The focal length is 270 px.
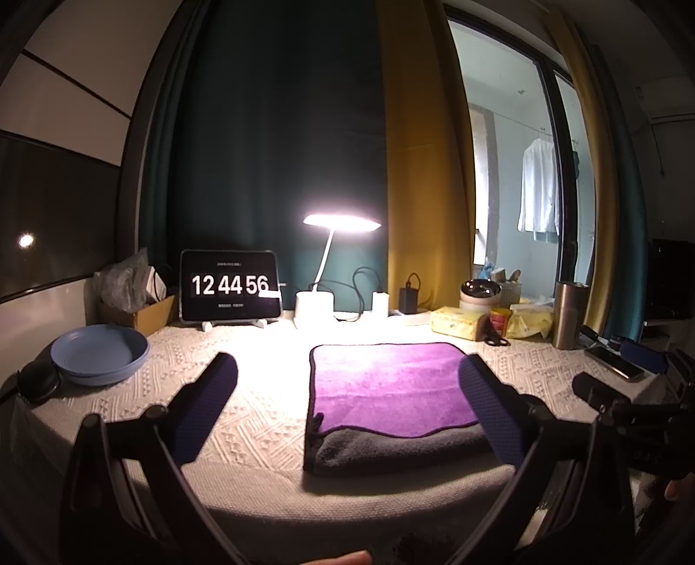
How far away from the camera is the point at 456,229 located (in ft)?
2.287

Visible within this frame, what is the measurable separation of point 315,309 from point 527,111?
2.954m

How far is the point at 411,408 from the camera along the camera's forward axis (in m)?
0.312

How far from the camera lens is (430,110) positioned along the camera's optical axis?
0.612m

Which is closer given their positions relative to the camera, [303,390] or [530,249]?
[303,390]

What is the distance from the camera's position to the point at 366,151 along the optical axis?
64.8cm

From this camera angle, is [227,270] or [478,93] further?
[478,93]

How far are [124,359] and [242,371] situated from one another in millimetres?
224

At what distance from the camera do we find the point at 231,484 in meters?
0.169

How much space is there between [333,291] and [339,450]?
514 mm

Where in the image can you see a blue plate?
(100, 354)

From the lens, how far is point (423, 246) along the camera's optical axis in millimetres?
719

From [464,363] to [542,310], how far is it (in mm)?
601

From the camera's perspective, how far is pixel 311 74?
1.889ft

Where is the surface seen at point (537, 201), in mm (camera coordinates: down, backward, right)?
(-622, -1626, 1511)

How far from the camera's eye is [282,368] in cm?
41.5

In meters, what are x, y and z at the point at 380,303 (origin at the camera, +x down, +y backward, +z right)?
(0.056, -0.653, 0.087)

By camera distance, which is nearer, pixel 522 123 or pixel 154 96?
pixel 154 96

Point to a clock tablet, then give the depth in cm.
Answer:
[230, 285], 60.0 cm
